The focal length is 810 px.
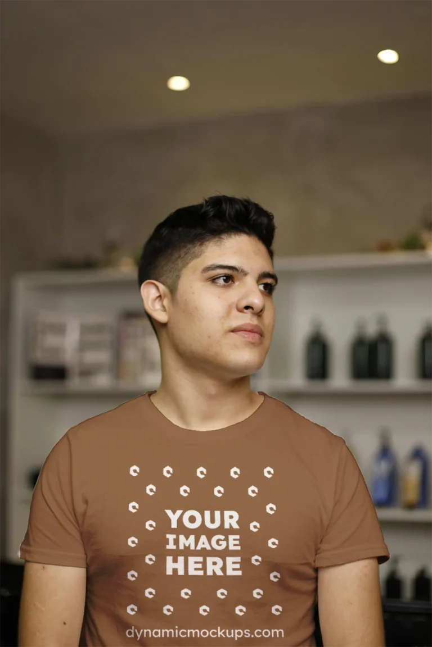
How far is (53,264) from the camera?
4.74 metres

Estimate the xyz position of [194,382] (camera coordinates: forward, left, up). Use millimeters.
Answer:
(1490, 39, -109)

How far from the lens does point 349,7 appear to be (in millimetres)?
3154

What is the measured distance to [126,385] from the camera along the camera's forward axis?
13.3 ft

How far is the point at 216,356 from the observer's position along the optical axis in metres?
1.42

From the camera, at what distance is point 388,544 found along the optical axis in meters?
3.90

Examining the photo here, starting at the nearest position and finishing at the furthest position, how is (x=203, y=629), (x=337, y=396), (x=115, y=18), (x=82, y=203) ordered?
(x=203, y=629), (x=115, y=18), (x=337, y=396), (x=82, y=203)

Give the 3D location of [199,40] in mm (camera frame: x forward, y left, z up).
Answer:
(3488, 69, 1224)

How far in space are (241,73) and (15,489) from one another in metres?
2.39

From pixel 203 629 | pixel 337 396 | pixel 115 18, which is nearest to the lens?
pixel 203 629

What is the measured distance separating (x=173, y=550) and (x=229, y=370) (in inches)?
12.6

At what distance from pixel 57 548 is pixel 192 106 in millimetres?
3384

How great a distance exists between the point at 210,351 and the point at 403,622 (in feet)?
4.37

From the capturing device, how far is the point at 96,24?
3.34 m

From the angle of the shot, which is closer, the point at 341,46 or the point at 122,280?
the point at 341,46

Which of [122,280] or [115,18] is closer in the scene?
[115,18]

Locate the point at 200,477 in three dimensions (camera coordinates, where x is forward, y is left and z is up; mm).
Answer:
(1388, 27, -265)

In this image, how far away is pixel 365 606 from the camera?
1.32 meters

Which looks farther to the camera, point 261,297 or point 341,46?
point 341,46

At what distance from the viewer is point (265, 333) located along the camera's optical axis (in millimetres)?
1453

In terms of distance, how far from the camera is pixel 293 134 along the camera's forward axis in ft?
14.2

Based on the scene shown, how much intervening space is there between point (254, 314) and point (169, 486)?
0.33 metres

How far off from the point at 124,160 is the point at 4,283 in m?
1.01
